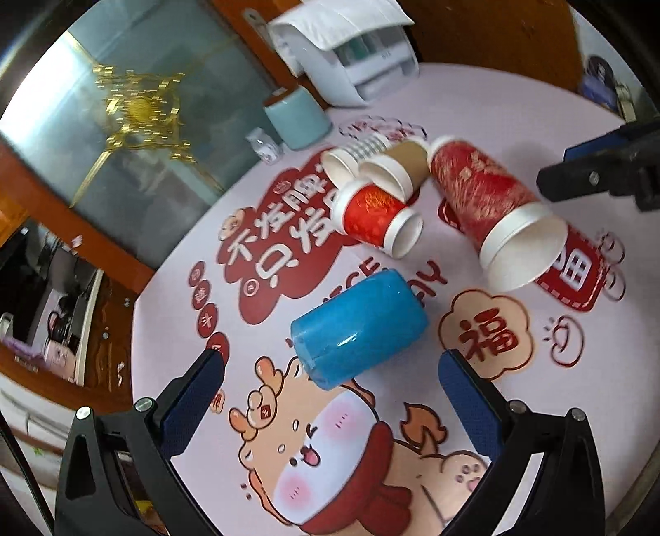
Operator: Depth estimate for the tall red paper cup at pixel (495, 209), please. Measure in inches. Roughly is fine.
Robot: approximately 6 inches
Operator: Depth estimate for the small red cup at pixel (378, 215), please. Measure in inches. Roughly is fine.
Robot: approximately 9 inches
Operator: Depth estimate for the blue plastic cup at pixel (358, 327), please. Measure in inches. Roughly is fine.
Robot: approximately 8 inches
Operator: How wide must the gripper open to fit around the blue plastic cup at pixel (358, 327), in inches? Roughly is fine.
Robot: approximately 3 inches
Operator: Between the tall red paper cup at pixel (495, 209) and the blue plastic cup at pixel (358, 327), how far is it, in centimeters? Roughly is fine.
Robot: approximately 14 centimeters
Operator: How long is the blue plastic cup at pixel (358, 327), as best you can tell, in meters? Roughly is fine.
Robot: approximately 0.10 meters
